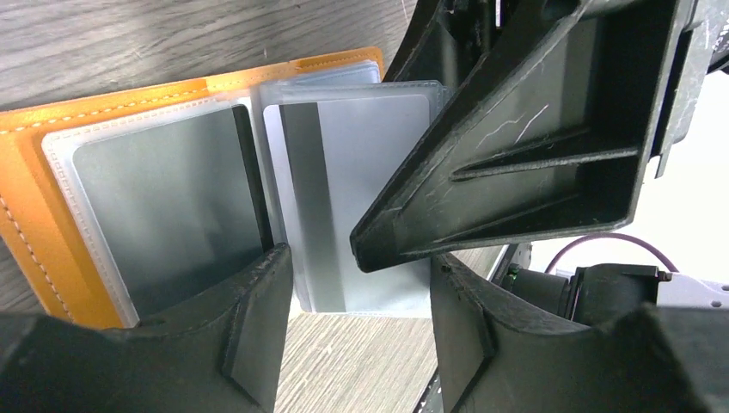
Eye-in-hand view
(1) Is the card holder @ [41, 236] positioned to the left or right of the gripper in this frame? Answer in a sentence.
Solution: Aligning the TCP with the card holder @ [41, 236] requires a shift to the left.
